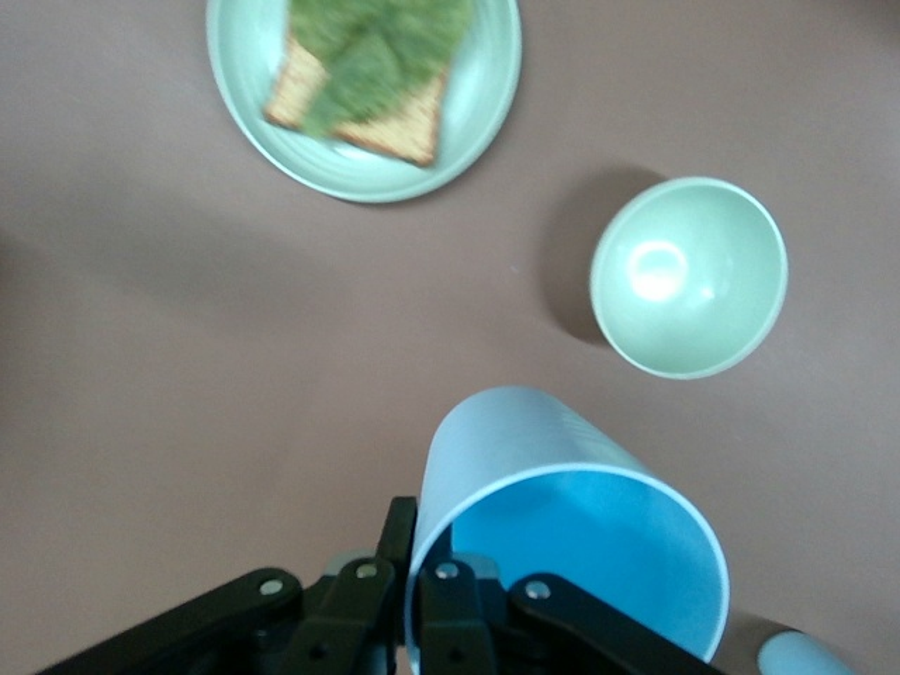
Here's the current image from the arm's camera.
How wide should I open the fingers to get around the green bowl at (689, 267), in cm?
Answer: 13.3 centimeters
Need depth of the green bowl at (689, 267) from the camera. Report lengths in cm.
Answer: 40.8 centimeters
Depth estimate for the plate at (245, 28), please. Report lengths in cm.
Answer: 35.4 centimeters
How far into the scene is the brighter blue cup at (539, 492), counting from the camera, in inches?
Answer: 8.2 inches
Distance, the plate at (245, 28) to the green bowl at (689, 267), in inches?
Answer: 13.8 inches
